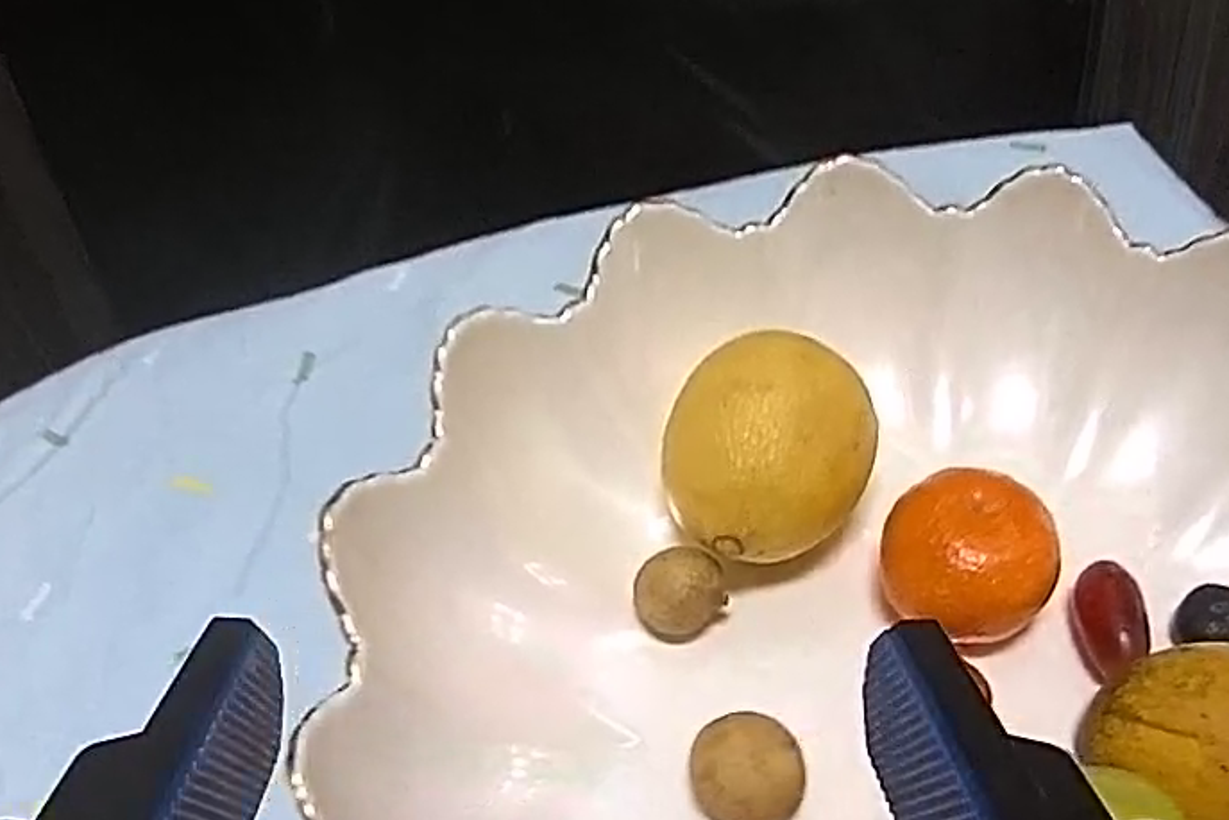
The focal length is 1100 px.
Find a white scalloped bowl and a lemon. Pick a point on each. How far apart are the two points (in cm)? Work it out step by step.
White scalloped bowl: at (491, 774), depth ≈ 23.4 cm
Lemon: at (768, 434), depth ≈ 25.8 cm
Difference across the image ≈ 9.9 cm
Depth difference = 25.8 - 23.4 = 2.4 cm
Distance = √(difference across the image² + depth difference²) = √(9.9² + 2.4²) = 10.2 cm
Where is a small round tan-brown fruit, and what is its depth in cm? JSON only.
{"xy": [748, 765], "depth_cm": 22.6}
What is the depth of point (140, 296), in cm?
68.6
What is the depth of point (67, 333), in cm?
70.8
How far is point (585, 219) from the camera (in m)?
0.41
